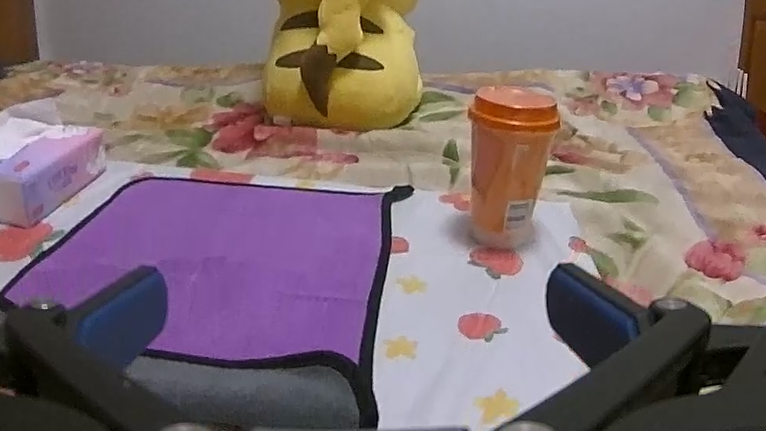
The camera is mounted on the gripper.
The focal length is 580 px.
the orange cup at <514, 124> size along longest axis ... 14.8 cm
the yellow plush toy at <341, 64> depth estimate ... 82.9 cm
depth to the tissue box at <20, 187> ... 49.7 cm
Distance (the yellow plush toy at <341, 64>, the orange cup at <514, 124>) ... 39.8 cm
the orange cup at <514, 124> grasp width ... 6.7 cm
